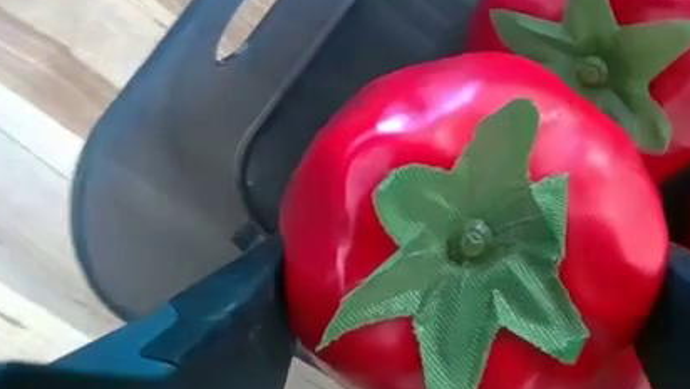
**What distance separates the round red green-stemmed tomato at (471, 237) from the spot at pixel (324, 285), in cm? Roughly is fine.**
I'd say 2cm.

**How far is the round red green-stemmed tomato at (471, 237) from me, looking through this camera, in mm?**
Approximately 77mm.

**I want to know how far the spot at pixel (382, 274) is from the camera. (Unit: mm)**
Close to 77mm.

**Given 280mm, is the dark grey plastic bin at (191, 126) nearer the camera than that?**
yes

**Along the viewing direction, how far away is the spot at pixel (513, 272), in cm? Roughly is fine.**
8cm, roughly.

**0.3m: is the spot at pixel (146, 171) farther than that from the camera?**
no

